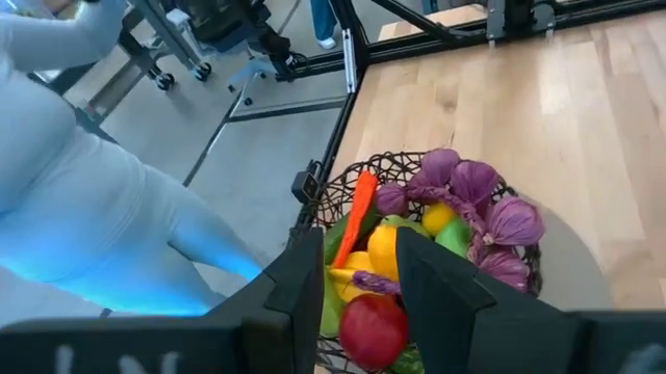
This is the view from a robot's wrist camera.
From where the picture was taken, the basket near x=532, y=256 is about 13.0 in away.
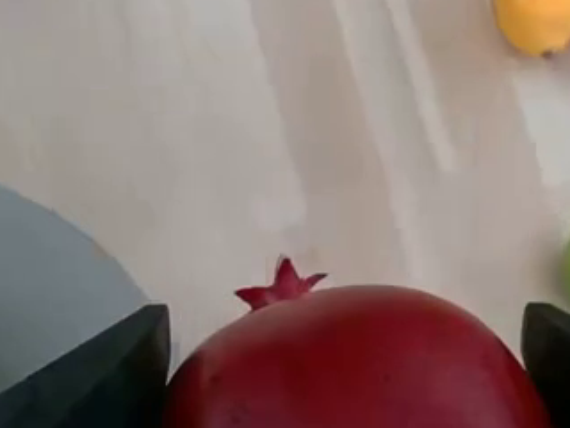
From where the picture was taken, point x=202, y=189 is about 12.9 in away.
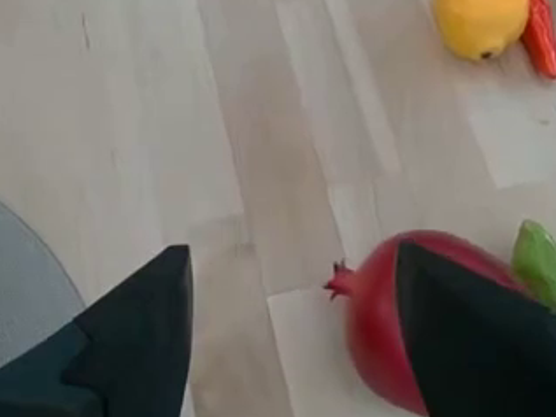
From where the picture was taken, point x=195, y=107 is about 13.3 in away.
